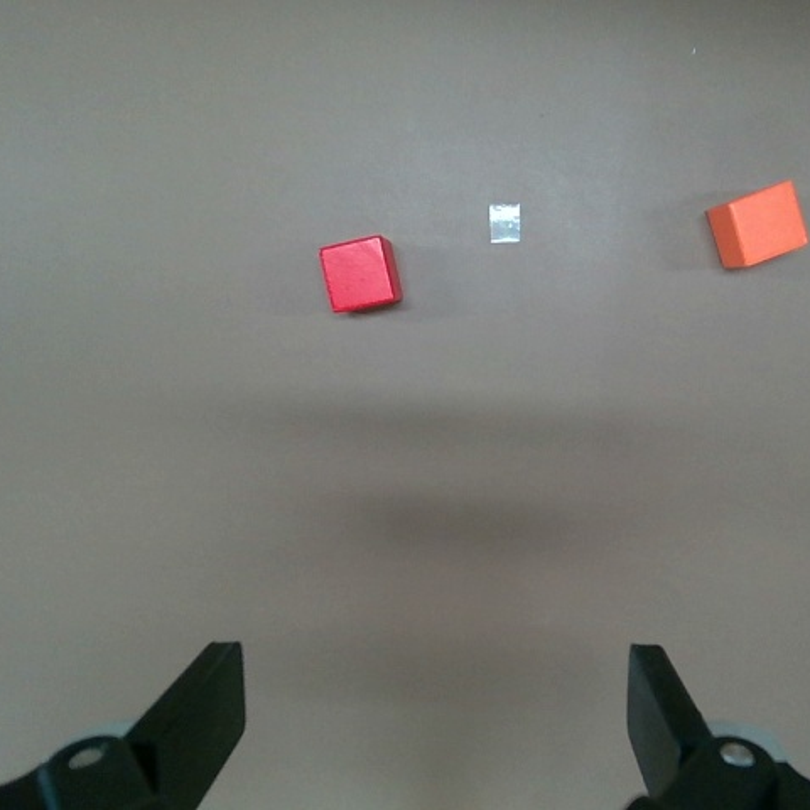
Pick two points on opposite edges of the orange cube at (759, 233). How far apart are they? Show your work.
Real size ~ 5.1 cm
Edges: (747, 195), (769, 260)
Apparent size = sqrt((769 - 747)**2 + (260 - 195)**2) = 69 px
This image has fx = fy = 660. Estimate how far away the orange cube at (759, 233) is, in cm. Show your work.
Distance = focal length * real size / apparent size = 660 * 5.1 / 69 = 48.8 cm
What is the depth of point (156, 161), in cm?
51.6
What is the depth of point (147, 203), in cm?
52.3
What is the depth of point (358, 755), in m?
0.623
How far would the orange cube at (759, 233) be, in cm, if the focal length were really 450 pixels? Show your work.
Distance = focal length * real size / apparent size = 450 * 5.1 / 69 = 33.3 cm
